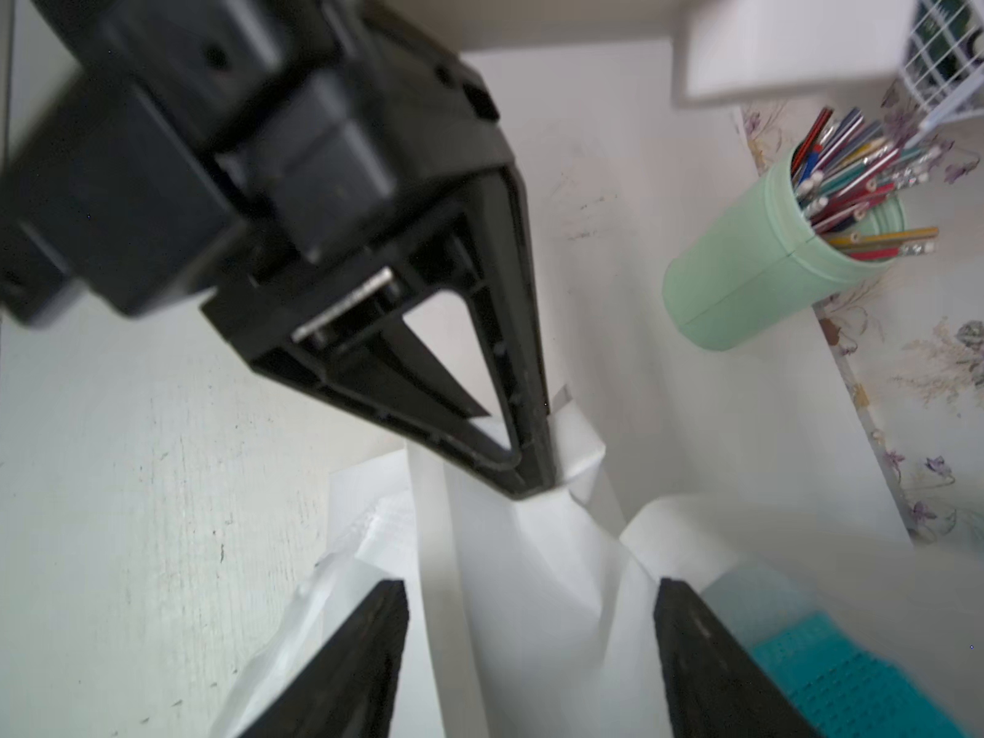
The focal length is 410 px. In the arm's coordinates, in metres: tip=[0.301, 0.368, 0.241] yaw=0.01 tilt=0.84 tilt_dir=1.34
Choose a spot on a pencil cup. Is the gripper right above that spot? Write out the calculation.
Pencil cup: pixel (761, 267)
Where the gripper would land: (448, 551)
Gap right in the picture ≈ 0.212 m
Gap up in the picture ≈ 0.189 m
Picture right, in the arm's axes = (cos(yaw), sin(yaw)) = (cos(0.01), sin(0.01)) = (1.000, 0.010)
Picture up, in the arm's axes = (-sin(yaw), cos(yaw)) = (-0.010, 1.000)
Move = gap right × picture right + gap up × picture up = 0.212 × (1.000, 0.010) + 0.189 × (-0.010, 1.000) = (0.210, 0.191) m
Goal = tip + move = (0.301, 0.368) + (0.210, 0.191) = (0.511, 0.559) m
Distance to move = √(0.210² + 0.191²) = 0.284 m
Lined up (within 0.02 m)? 0.284 ≥ 0.02, so no
